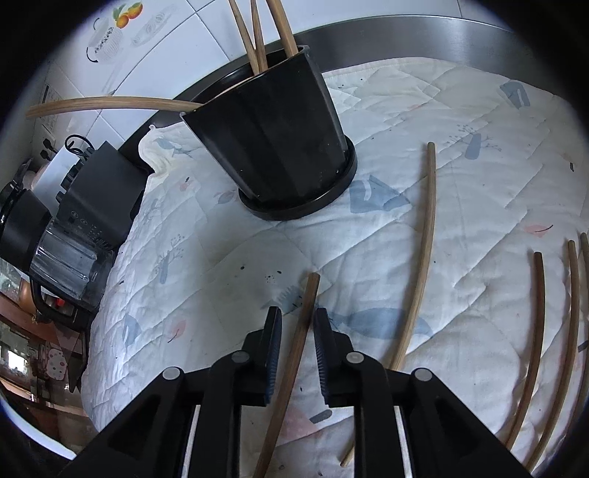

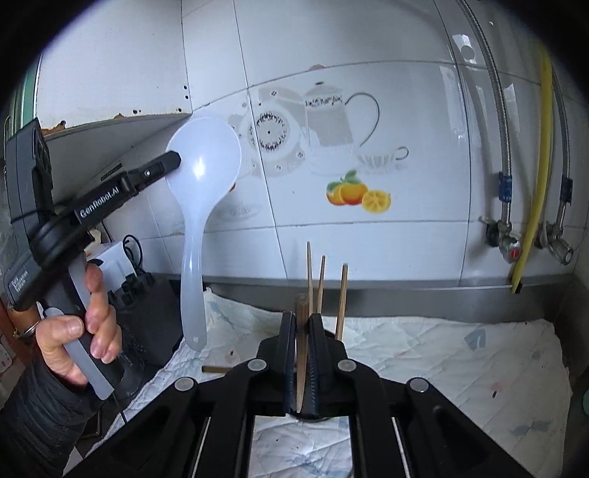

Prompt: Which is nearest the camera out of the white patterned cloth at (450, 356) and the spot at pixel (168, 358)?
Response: Comparing how far the white patterned cloth at (450, 356) and the spot at pixel (168, 358) are from the camera, the nearer is the white patterned cloth at (450, 356).

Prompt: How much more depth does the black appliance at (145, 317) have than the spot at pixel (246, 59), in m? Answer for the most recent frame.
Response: The distance from the camera to the black appliance at (145, 317) exceeds that to the spot at pixel (246, 59) by 0.087 metres.

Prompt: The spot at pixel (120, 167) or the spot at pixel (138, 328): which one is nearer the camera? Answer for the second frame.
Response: When the spot at pixel (120, 167) and the spot at pixel (138, 328) are compared by distance to the camera, the closer is the spot at pixel (138, 328).

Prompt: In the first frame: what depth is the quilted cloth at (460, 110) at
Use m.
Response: The range from the camera to the quilted cloth at (460, 110) is 0.161 metres.

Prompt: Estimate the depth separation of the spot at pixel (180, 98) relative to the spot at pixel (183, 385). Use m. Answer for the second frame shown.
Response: The offset in depth of the spot at pixel (180, 98) relative to the spot at pixel (183, 385) is 0.280 metres.

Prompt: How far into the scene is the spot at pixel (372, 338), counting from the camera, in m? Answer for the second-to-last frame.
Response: From where the picture was taken, the spot at pixel (372, 338) is about 0.112 metres away.

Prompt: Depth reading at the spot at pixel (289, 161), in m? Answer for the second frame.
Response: The depth at the spot at pixel (289, 161) is 0.363 metres.

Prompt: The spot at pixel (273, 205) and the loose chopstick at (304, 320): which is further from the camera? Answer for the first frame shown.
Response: Out of the spot at pixel (273, 205) and the loose chopstick at (304, 320), the one further from the camera is the spot at pixel (273, 205).

